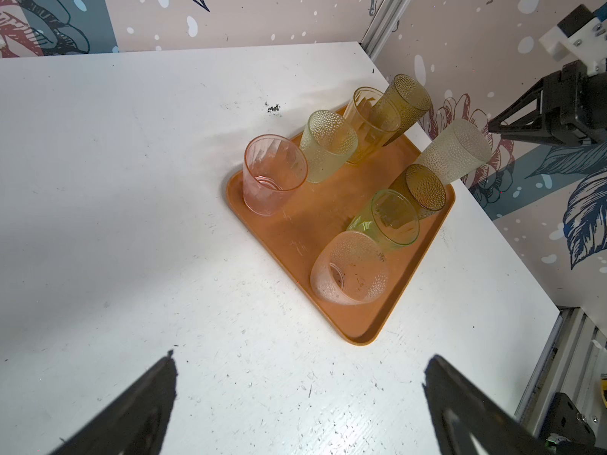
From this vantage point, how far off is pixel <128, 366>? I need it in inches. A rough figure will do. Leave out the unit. 9
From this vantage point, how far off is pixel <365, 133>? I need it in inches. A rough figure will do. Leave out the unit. 15
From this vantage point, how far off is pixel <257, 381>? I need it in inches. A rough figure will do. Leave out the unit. 11
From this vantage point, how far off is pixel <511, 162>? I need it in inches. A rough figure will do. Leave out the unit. 21
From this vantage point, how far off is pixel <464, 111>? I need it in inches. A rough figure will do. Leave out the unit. 22
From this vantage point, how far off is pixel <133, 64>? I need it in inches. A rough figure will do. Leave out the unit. 14
